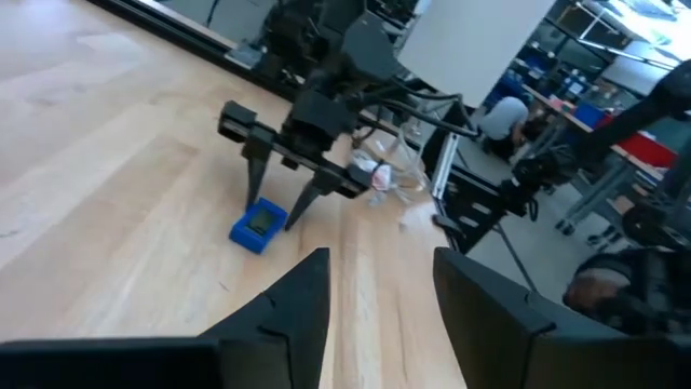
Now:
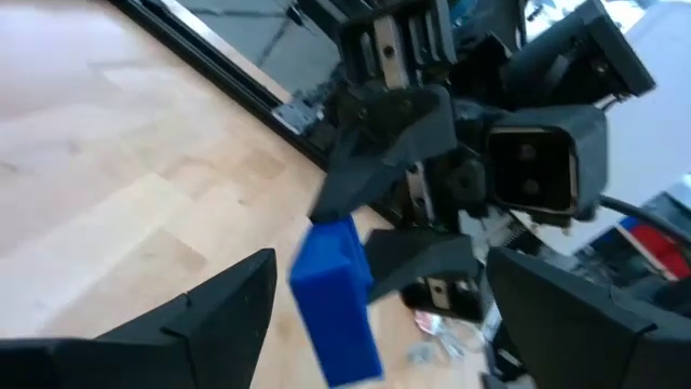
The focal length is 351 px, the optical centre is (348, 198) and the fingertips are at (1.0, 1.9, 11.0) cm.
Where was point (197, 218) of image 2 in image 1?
[185, 128]
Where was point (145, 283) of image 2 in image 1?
[160, 162]
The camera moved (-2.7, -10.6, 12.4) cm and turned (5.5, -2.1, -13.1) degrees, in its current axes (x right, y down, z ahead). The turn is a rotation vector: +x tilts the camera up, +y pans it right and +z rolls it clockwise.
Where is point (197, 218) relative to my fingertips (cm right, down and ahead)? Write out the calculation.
In image 1: (185, 128)
Lens distortion: small
Without the rotation = (185, 128) rotated by (-5.5, 2.1, 13.1) degrees = (219, 131)
Disparity in y = 131 − 218 = -87 px
Pixels from centre = 131 − 198 = -67 px
Depth = (focal length × move down − pixels from centre × move ahead) / disparity = (351 × (-10.6) − (-67) × 12.4) / (-87) = (-3720.6 − (-830.8)) / (-87) = -2889.8 / (-87) = 33.2 cm
Right of the camera = (x − centre x) × depth / focal length = (197 − 348) × 33.2 / 351 = -14.3 cm
Down from the camera = (y − centre y) × depth / focal length = (218 − 198) × 33.2 / 351 = 1.9 cm
Offset = (right, down, depth) − fingertips = (-14.3, 1.9, 33.2) − (1.0, 1.9, 11.0) = (-15.3, 0.0, 22.2) cm
Between the fingers? no
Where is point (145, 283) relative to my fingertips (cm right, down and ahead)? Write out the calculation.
In image 1: (160, 162)
Lens distortion: small
Without the rotation = (160, 162) rotated by (-5.5, 2.1, 13.1) degrees = (187, 157)
Disparity in y = 157 − 283 = -126 px
Pixels from centre = 157 − 198 = -41 px
Depth = (focal length × move down − pixels from centre × move ahead) / disparity = (351 × (-10.6) − (-41) × 12.4) / (-126) = (-3720.6 − (-508.4)) / (-126) = -3212.2 / (-126) = 25.5 cm
Right of the camera ≈ -14.9 cm
Down from the camera ≈ 6.3 cm
Offset = (right, down, depth) − fingertips = (-14.9, 6.3, 25.5) − (1.0, 1.9, 11.0) = (-15.9, 4.4, 14.5) cm
Between the fingers? no
